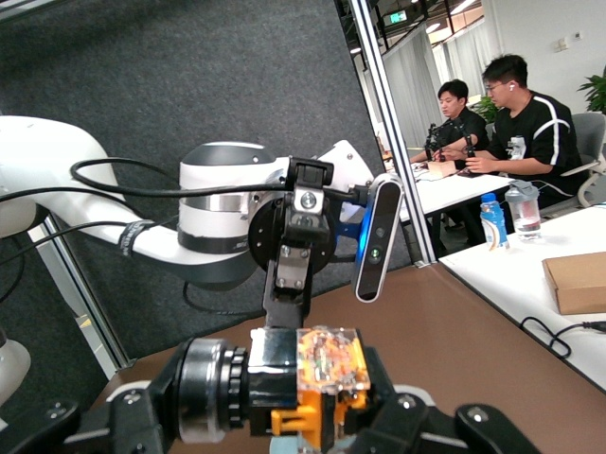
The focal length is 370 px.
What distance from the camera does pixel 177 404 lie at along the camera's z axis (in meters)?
0.122

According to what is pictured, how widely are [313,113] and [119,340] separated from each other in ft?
3.616

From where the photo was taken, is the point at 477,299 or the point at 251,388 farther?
the point at 477,299

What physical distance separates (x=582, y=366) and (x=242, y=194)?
0.723 meters

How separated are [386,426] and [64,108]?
146.8 cm

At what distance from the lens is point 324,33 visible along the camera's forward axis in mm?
1228

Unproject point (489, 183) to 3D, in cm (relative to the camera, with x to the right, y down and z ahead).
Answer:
(104.8, -26.2, 207.9)

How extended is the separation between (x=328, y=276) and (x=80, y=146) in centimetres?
103.1

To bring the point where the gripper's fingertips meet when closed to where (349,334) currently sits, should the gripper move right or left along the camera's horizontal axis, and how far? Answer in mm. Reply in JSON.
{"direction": "right", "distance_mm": 28}

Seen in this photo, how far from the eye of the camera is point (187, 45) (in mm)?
1213

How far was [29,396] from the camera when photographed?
100.1cm

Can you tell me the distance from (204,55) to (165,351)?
3.420ft

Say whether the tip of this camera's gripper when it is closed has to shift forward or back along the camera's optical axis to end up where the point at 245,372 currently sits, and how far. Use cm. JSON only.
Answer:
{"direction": "back", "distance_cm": 3.4}

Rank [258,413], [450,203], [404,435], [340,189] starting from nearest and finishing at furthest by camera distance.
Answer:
[404,435] → [258,413] → [340,189] → [450,203]

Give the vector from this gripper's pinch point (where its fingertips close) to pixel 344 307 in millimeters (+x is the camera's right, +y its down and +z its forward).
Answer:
(138, 200, 1040)

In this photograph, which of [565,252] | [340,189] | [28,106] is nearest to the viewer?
[340,189]

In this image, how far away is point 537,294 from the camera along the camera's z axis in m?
0.927

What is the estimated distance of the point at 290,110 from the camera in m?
1.275

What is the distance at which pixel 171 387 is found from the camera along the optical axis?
0.406 ft

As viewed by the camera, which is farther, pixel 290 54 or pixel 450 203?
pixel 450 203

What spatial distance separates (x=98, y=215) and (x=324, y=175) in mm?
265

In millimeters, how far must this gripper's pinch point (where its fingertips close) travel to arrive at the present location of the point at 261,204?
207

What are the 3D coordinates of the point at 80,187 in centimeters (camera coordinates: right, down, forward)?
(-24.9, -4.5, 40.2)

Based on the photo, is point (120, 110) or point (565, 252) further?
point (120, 110)

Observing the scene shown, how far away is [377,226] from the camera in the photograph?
1.123ft

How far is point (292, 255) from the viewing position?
12.90 inches

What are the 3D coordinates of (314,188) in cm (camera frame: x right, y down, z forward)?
(0.8, -3.5, 31.6)
